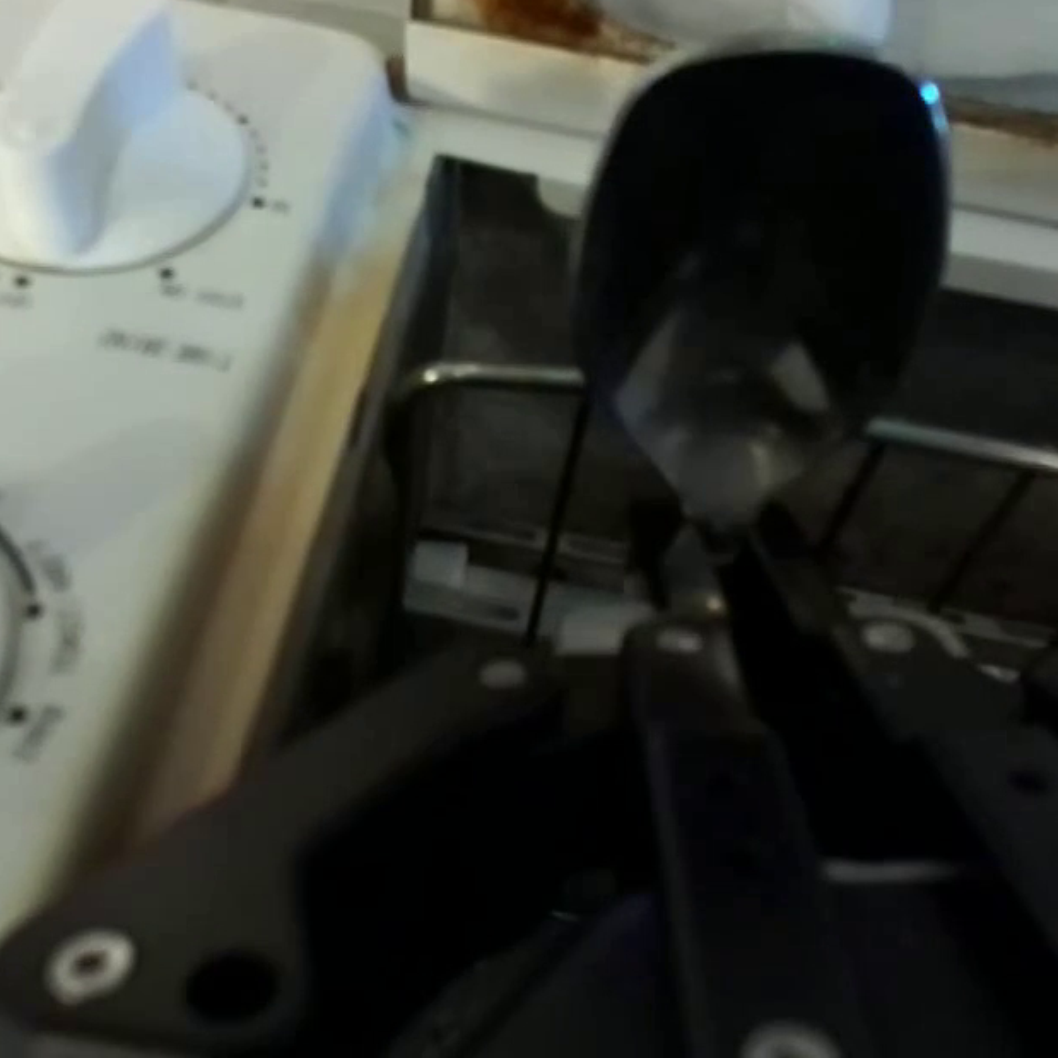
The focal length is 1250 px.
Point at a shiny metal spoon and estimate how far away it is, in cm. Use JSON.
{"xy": [764, 226], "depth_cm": 15.1}
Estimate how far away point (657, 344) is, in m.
0.16
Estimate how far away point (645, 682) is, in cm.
12.1
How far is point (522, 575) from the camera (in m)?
0.25
